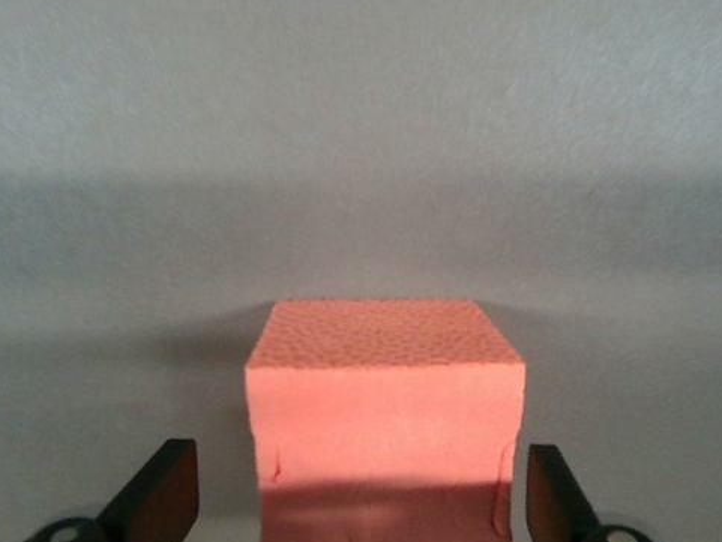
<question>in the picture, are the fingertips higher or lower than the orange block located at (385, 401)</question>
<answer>In the picture, the fingertips appear lower than the orange block located at (385, 401).</answer>
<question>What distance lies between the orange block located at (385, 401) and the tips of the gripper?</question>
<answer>That's about 2.3 inches.</answer>
